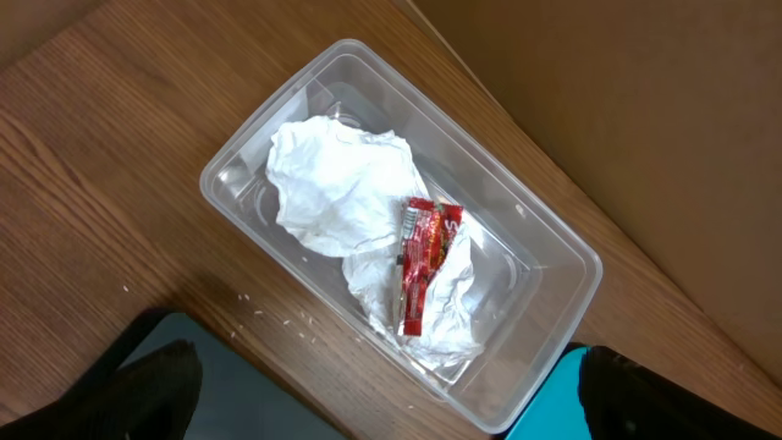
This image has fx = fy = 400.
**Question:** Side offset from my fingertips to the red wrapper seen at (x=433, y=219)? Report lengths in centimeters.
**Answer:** 4.1 centimetres right.

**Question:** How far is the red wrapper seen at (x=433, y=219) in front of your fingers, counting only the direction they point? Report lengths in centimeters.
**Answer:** 29.2 centimetres.

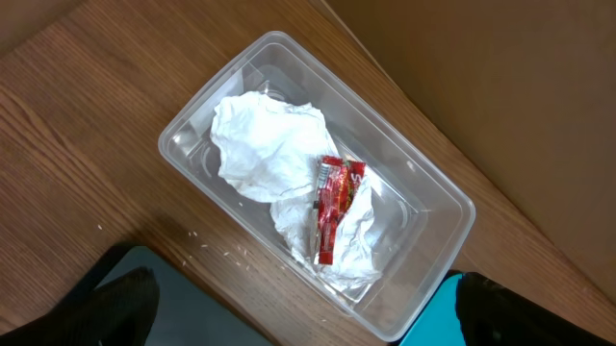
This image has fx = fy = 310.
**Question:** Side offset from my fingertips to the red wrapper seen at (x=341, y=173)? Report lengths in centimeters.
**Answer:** 4.1 centimetres right.

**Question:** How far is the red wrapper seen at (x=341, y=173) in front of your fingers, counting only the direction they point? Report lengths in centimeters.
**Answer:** 29.0 centimetres.

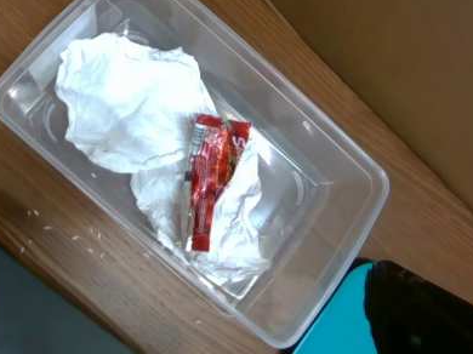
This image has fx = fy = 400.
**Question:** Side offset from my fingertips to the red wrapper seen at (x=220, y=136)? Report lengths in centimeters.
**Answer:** 4.0 centimetres right.

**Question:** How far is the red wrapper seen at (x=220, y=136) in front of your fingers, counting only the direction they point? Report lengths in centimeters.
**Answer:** 28.8 centimetres.

